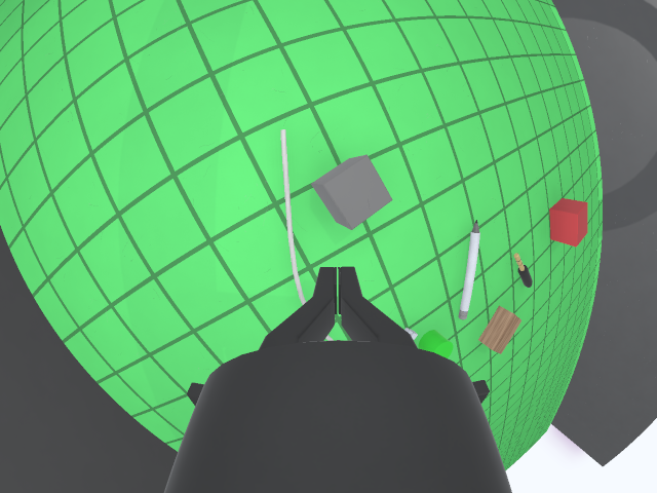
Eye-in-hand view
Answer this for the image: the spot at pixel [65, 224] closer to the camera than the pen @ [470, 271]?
yes
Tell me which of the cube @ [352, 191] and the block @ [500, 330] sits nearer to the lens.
cube
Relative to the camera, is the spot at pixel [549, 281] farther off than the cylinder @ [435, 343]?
yes
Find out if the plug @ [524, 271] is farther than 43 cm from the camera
no
